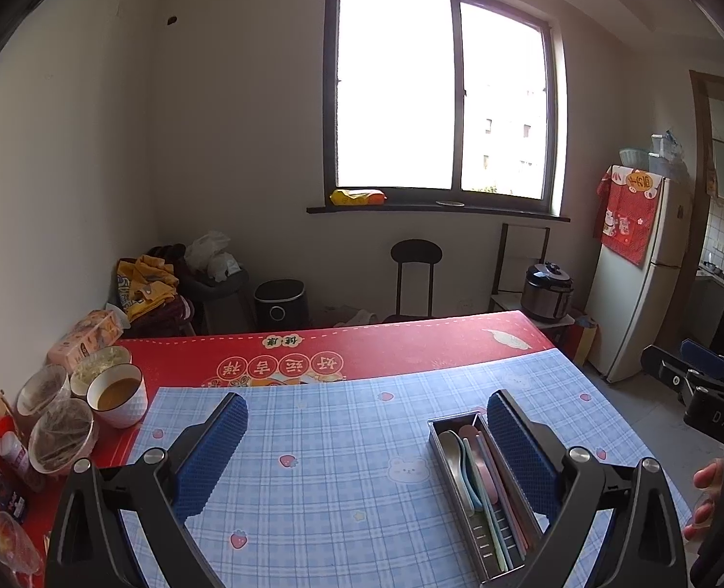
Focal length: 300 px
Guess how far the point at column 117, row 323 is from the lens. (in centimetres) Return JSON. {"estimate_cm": 68.3}
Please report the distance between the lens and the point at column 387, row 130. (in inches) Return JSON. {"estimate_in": 53.0}
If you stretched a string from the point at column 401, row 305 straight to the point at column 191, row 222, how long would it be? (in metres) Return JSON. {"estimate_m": 1.131}
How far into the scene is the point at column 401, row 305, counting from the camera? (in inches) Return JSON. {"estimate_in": 60.3}
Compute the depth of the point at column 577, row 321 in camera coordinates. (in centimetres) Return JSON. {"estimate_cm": 155.9}
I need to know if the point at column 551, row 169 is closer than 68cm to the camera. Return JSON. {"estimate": false}
